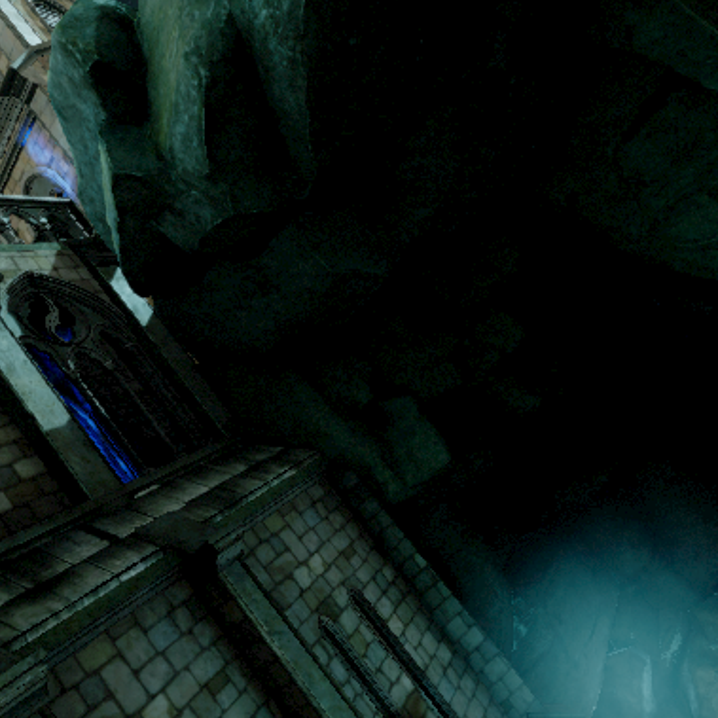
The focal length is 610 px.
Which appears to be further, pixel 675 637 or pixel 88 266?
pixel 675 637

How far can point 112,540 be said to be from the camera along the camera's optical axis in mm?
7811

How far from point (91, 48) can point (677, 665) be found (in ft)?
65.0

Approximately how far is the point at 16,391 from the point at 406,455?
6.83m

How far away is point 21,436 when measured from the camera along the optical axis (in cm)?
886

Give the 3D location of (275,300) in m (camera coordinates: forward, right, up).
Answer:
(9.35, -1.32, 0.86)

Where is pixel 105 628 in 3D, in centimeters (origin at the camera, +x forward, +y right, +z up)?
(676, -300, -318)

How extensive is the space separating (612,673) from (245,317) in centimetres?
1438

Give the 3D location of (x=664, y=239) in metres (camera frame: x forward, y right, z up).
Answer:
(9.61, 4.58, 1.75)

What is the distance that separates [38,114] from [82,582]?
15.3m

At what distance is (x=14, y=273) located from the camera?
1072 cm

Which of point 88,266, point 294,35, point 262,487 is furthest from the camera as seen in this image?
point 88,266

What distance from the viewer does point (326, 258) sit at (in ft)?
27.3

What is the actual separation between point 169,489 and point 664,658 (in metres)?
15.3

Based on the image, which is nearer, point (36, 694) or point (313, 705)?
point (36, 694)

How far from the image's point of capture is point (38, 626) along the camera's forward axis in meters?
6.12

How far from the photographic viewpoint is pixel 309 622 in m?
8.92

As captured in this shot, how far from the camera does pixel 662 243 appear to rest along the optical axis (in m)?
9.69

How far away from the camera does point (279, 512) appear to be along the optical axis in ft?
32.9

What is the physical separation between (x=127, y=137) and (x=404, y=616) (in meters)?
8.71

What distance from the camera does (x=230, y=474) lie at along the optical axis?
33.2 feet

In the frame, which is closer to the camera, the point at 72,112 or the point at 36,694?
the point at 36,694

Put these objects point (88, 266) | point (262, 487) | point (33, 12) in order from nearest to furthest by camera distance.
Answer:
point (262, 487), point (88, 266), point (33, 12)
